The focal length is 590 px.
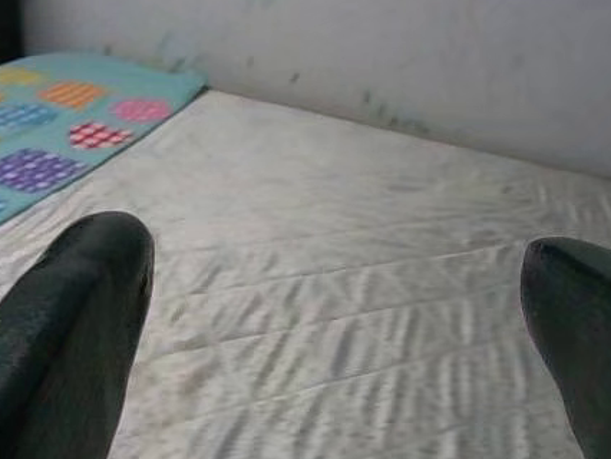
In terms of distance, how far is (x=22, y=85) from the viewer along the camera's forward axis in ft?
4.002

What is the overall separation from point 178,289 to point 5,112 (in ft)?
2.074

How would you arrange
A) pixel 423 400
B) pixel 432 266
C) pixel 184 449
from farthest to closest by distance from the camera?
pixel 432 266
pixel 423 400
pixel 184 449

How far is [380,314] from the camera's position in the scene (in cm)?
72.7

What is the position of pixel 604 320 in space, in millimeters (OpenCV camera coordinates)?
(39, 12, 76)

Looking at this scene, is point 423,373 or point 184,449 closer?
point 184,449

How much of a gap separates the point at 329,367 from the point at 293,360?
0.040 m

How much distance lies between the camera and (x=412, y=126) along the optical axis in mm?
1325

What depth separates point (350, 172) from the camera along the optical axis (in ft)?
3.557

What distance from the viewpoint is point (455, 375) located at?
2.146 feet

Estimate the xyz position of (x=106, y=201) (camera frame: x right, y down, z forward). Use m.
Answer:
(-0.300, -0.042, 0.881)

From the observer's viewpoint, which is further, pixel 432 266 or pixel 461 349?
pixel 432 266

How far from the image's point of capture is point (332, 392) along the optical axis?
60.6 centimetres

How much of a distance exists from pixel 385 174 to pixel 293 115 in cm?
31.2

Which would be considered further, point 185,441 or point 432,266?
point 432,266

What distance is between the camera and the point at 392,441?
56.2 cm

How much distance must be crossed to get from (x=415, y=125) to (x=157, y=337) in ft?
2.851

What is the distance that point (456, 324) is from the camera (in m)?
0.732

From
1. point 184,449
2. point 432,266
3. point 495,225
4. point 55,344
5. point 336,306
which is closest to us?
point 55,344

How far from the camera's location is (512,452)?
0.572m

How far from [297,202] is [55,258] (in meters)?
0.875

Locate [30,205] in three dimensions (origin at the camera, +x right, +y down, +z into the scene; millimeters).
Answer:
(-400, -34, 849)

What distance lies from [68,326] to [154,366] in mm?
568
